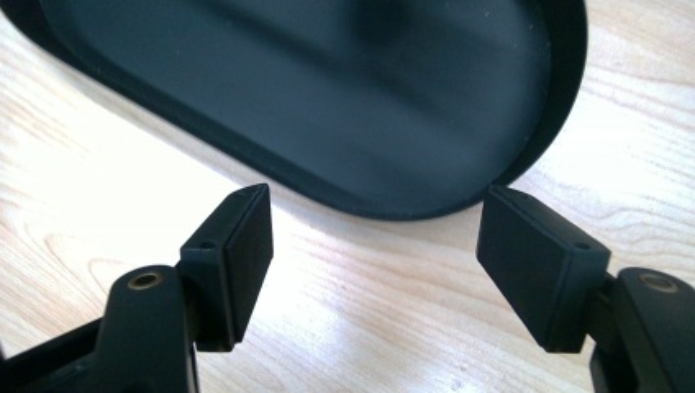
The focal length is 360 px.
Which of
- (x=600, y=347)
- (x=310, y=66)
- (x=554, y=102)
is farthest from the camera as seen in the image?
(x=310, y=66)

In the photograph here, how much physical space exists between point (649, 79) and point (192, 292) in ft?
0.701

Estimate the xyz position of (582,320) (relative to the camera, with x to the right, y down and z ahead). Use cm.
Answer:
(4.8, 2.6, 7.3)

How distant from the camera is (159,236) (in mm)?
190

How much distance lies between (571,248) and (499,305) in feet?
0.377

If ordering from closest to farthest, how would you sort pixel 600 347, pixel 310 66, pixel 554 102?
pixel 600 347 → pixel 554 102 → pixel 310 66

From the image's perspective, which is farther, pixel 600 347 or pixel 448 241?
pixel 448 241

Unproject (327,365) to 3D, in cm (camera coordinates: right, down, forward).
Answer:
(-1.0, 8.6, 17.9)

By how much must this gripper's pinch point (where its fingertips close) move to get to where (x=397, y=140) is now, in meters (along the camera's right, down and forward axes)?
(0.016, -0.035, 0.065)

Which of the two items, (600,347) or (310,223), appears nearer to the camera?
(600,347)

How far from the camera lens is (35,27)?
7.47 inches

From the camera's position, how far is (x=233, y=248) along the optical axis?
0.074 m

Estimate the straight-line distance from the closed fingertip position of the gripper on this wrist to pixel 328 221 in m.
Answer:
0.071

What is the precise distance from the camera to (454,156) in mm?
174

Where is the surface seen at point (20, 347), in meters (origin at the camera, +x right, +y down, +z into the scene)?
(-0.180, 0.084, 0.196)

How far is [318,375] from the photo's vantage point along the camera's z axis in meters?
0.179

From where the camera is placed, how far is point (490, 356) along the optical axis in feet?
0.562

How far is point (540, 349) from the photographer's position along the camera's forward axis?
16.9cm

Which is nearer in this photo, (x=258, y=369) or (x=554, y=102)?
(x=554, y=102)

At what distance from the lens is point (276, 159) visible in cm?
18.3

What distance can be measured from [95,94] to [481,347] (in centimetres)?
24.3

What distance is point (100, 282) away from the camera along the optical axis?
0.632 ft

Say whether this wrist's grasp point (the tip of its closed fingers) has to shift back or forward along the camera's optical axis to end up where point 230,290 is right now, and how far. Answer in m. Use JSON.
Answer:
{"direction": "back", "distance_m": 0.039}

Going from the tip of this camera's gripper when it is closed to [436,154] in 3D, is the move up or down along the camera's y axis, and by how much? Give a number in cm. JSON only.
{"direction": "up", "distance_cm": 2.7}

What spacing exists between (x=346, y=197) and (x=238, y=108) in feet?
0.240

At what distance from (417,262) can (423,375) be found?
0.055 m
